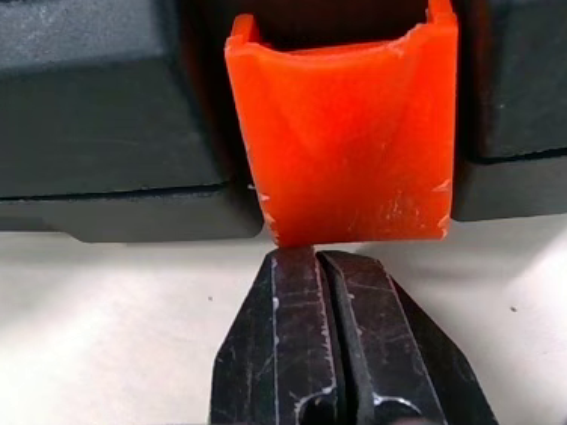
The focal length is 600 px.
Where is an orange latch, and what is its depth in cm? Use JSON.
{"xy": [349, 124], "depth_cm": 7.9}
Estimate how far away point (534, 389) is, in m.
0.099
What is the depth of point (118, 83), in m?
0.073
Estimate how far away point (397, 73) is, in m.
0.070
